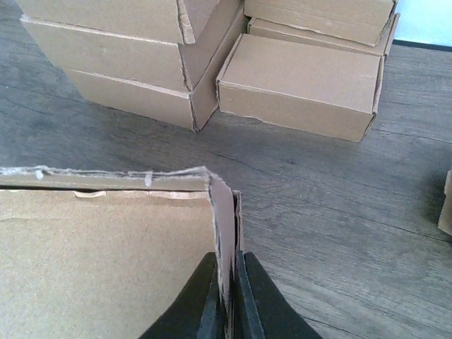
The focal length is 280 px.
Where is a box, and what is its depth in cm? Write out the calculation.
Pixel: (318, 90)
Edges: (219, 73), (378, 101)
Apparent size = sqrt((378 - 219)^2 + (101 - 73)^2) = 161 px
Physical size: about 18.1 cm
Depth = focal length * physical size / apparent size = 280 * 18.1 / 161 = 31.5 cm
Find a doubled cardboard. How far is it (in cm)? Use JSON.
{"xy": [178, 21], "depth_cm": 22.9}
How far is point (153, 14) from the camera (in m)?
0.231
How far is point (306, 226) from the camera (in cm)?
28.8
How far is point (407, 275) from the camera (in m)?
0.259
